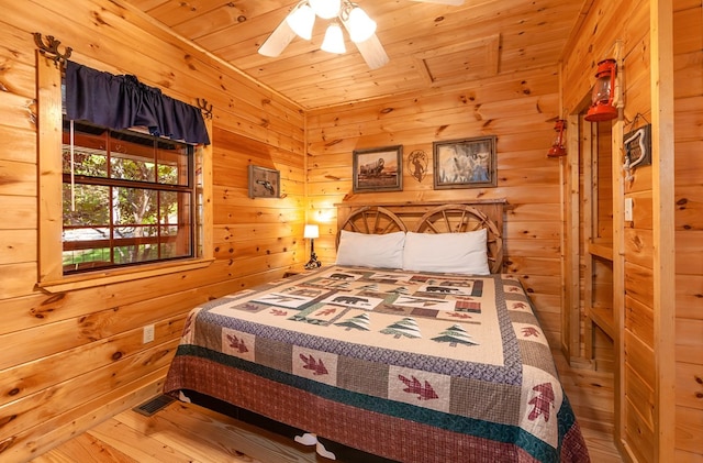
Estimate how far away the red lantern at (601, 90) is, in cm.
149.7
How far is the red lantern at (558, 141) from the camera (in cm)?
251.4
